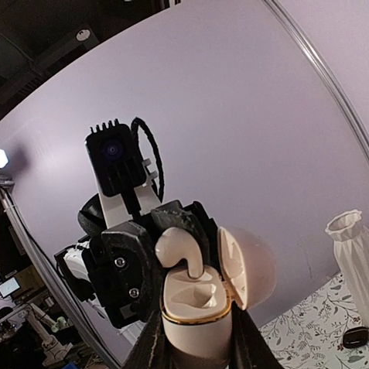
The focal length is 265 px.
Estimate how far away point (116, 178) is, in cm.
18.8
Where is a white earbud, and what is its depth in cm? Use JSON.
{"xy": [178, 246], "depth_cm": 10.5}
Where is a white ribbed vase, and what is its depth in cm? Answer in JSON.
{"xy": [361, 267], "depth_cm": 36.1}
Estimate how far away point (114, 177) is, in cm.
18.8
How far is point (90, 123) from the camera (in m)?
0.689
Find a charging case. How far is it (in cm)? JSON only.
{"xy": [194, 313], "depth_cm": 6.9}
